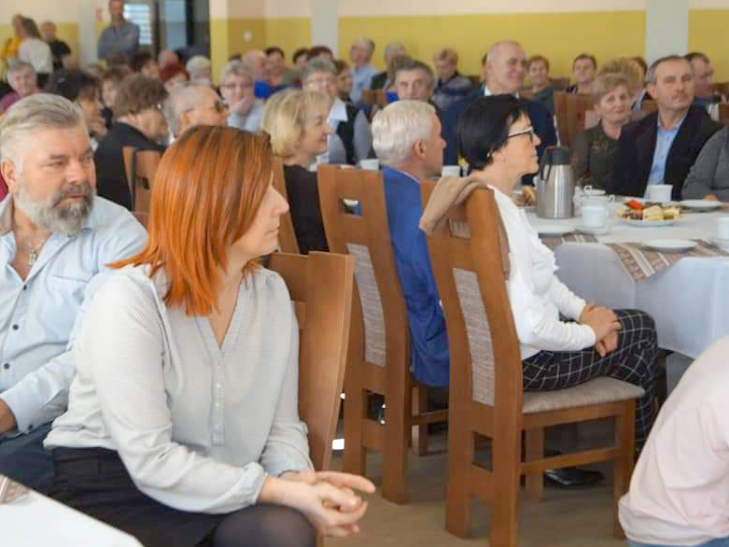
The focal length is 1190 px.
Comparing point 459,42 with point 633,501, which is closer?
point 633,501

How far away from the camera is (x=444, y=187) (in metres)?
2.86

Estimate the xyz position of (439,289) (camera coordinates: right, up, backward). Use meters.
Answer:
(0.20, -0.04, -3.15)

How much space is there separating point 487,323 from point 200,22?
40.2 ft

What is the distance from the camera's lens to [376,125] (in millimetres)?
3799

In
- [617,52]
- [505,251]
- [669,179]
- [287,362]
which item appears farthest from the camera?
[617,52]

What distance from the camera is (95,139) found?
5.83 m

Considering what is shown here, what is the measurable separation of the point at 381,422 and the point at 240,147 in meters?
1.87

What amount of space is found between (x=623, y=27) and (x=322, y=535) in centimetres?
920

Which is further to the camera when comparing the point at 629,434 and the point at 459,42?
the point at 459,42

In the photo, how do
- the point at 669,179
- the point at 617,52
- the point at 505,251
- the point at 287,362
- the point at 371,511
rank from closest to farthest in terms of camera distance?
the point at 287,362 → the point at 505,251 → the point at 371,511 → the point at 669,179 → the point at 617,52

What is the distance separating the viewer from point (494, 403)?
303 cm

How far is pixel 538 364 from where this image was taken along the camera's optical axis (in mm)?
3021

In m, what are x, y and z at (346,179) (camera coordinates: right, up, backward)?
(-0.05, 0.26, -3.35)

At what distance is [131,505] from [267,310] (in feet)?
1.32

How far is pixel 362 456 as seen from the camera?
3.64 m

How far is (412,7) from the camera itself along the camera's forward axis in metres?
12.2

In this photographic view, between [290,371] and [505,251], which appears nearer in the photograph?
[290,371]

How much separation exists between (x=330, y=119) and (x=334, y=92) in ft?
2.34

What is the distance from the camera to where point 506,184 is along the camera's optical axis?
334cm

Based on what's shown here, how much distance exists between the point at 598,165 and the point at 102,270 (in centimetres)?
327

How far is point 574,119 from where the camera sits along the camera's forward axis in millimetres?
7047

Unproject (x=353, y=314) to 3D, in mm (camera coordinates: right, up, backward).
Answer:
(-33, -120, -3513)
